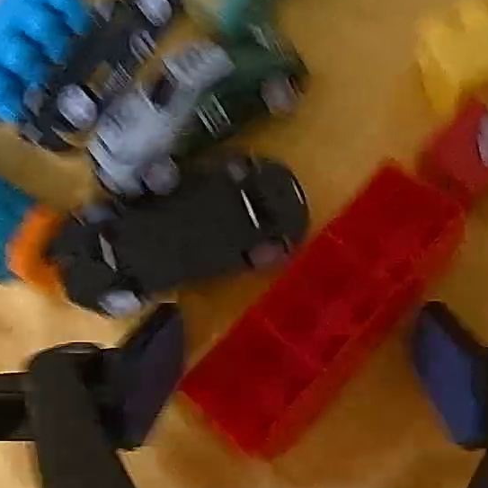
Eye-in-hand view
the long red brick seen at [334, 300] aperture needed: 3 cm
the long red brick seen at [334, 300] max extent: 7 cm
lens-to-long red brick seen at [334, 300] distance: 15 cm
